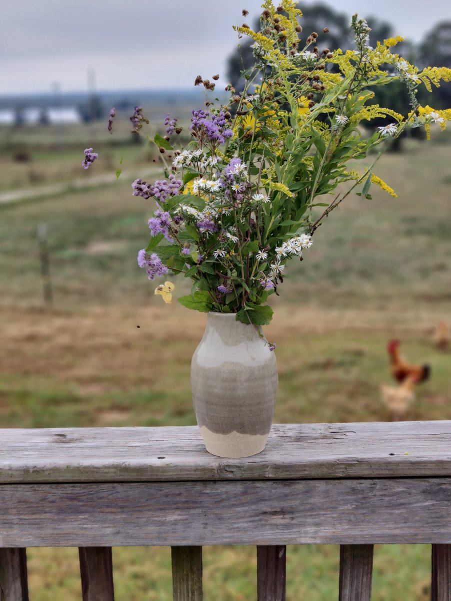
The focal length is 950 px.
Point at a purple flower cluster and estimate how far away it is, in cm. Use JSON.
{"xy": [157, 188], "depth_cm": 134.6}
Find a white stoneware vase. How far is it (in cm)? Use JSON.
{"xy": [233, 387], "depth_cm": 136.3}
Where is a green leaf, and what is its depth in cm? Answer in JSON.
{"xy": [255, 314], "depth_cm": 137.2}
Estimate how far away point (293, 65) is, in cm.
132.3
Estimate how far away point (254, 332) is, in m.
1.39
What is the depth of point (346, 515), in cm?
136.4
